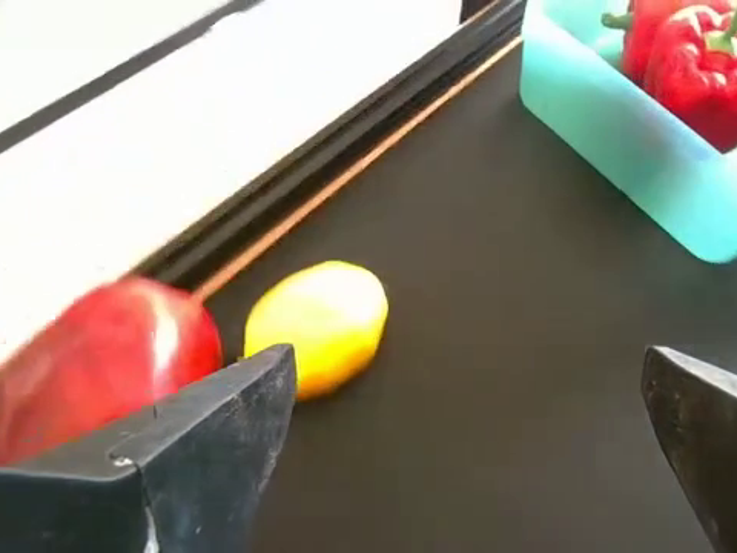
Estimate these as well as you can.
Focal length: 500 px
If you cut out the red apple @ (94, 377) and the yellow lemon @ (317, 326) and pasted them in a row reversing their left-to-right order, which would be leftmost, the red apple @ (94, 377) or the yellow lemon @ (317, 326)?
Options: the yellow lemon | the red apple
the yellow lemon
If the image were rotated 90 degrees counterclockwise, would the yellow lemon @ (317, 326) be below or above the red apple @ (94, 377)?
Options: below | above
above
